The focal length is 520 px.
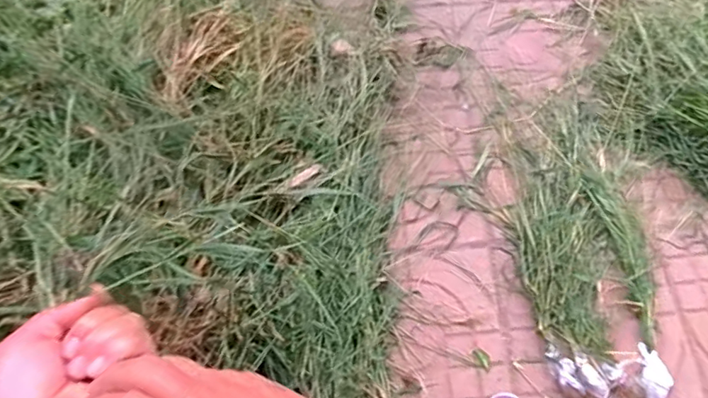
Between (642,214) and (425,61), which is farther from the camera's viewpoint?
(425,61)

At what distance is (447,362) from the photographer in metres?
0.839

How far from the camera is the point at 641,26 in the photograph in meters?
1.046

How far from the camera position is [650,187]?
95.4 centimetres

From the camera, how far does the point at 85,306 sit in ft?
1.374

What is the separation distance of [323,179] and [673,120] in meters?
0.696

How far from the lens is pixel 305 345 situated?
78.9cm

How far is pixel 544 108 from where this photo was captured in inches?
40.60

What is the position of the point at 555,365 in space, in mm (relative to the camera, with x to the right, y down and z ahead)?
(322, 265, 803)

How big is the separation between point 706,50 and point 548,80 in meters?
0.323

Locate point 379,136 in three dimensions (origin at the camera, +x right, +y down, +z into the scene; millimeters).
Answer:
(52, -120, 984)

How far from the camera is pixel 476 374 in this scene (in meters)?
0.832

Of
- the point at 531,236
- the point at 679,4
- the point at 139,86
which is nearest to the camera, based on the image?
the point at 139,86

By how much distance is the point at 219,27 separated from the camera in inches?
36.11

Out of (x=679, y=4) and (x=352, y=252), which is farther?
(x=679, y=4)

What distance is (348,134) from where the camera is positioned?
936mm

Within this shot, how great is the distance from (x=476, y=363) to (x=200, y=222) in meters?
0.485

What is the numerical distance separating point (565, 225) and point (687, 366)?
301 mm

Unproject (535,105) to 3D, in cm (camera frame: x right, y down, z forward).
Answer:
(38.5, -19.8, 103.9)

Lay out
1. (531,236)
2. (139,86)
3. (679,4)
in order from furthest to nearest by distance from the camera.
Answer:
(679,4)
(531,236)
(139,86)

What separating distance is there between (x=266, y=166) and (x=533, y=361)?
53.5 cm

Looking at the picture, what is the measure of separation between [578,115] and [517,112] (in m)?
0.125

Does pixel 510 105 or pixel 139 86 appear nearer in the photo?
pixel 139 86
